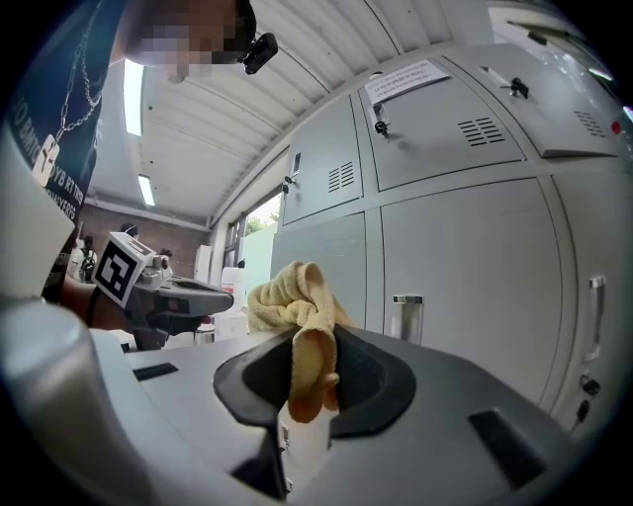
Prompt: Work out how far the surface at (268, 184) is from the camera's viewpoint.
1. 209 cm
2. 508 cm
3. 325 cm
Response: 1.

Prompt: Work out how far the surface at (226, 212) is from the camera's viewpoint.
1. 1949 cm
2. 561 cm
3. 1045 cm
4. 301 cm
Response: 4.

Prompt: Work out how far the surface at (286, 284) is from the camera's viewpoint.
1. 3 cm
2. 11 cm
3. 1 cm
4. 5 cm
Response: 2.

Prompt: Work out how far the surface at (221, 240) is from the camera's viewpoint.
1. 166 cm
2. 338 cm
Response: 2.

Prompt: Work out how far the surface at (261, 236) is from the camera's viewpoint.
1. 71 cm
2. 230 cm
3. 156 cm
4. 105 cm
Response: 2.

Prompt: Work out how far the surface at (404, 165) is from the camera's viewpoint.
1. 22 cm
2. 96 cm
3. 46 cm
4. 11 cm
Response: 1.

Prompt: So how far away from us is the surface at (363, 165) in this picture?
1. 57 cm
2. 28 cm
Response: 2.

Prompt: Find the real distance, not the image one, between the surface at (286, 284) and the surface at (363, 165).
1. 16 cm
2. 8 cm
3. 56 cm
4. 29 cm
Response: 4.

